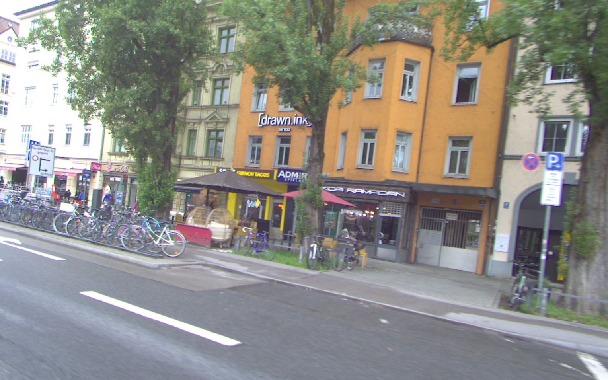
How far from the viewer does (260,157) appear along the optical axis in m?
24.1

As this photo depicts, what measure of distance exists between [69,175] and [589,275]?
3298 cm

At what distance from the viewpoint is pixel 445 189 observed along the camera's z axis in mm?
17652

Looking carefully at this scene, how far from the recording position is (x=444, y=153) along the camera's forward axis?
19.3 meters

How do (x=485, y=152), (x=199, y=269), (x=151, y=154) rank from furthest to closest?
(x=485, y=152) > (x=151, y=154) > (x=199, y=269)

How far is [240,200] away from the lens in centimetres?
2515

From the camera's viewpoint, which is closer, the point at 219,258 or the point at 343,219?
the point at 219,258

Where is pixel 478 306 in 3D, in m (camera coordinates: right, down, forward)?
(4.12, 2.68, 9.48)

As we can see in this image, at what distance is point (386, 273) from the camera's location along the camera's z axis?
1409 cm

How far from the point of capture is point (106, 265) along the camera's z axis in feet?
28.1

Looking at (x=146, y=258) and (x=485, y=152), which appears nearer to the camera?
(x=146, y=258)

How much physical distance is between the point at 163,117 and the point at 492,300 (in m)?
13.4

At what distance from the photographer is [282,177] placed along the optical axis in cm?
2150

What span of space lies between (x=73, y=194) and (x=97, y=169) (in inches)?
172

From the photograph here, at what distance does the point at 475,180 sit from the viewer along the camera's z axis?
1855cm

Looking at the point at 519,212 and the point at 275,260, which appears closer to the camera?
the point at 275,260

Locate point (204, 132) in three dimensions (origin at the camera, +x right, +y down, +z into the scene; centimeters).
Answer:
(-672, -373, 2643)

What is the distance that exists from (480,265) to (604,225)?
26.7 feet

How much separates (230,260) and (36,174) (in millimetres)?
14920

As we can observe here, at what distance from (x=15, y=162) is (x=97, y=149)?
13.0 meters

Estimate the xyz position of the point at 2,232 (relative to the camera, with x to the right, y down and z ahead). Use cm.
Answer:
(-965, 130, 1187)

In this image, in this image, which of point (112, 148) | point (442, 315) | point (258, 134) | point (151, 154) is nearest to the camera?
point (442, 315)

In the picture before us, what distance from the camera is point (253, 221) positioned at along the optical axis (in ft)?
85.3
